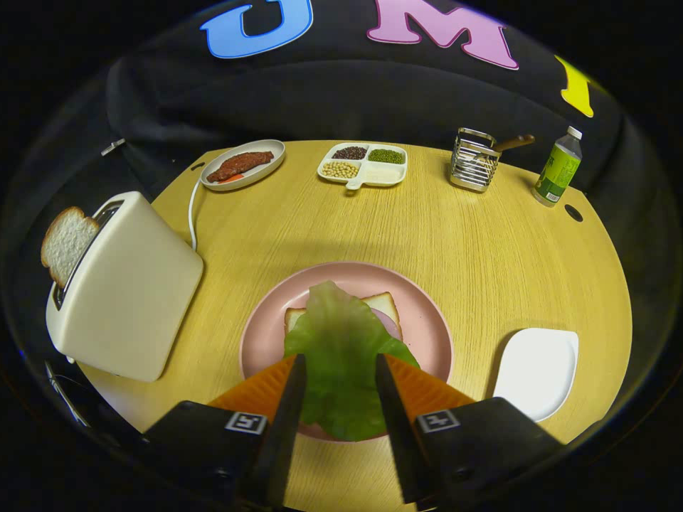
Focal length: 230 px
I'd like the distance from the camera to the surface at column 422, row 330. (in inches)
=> Approx. 8.3 inches
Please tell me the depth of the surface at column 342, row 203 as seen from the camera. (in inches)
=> Approx. 14.3 inches
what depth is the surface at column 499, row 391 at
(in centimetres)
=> Approx. 15.4 centimetres
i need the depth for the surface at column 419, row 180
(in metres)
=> Approx. 0.395 metres
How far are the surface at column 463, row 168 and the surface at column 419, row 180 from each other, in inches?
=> Approx. 3.5 inches
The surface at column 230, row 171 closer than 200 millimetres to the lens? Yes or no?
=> No
